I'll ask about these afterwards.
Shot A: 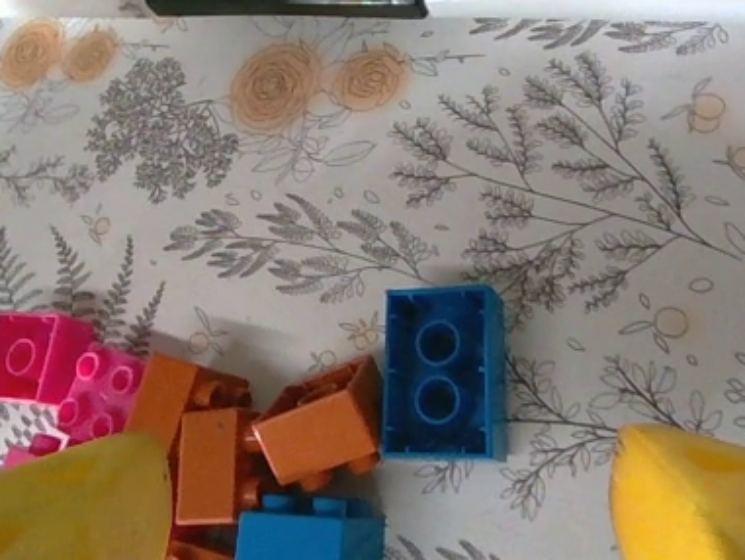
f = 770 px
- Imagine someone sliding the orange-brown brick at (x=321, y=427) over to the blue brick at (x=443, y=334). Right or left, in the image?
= right
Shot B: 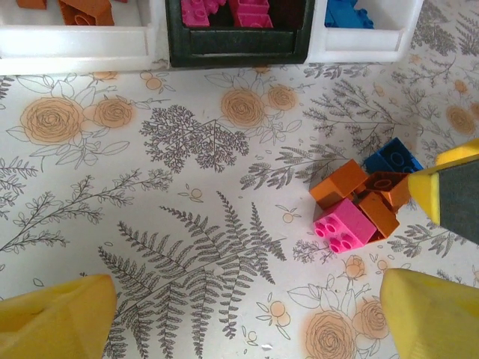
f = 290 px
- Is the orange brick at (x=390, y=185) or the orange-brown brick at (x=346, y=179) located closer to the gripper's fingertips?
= orange-brown brick
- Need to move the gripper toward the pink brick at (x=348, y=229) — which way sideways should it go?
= right
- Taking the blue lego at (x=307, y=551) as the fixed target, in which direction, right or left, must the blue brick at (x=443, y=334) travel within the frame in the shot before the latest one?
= left
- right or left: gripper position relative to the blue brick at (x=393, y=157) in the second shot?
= left
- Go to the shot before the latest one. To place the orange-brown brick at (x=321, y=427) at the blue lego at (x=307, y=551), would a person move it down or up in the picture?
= down
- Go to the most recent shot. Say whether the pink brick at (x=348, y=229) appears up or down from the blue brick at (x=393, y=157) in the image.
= down
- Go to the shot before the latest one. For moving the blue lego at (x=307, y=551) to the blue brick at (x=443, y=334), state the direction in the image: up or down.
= up
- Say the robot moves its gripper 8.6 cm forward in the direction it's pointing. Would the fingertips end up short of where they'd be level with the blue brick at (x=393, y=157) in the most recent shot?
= Yes.
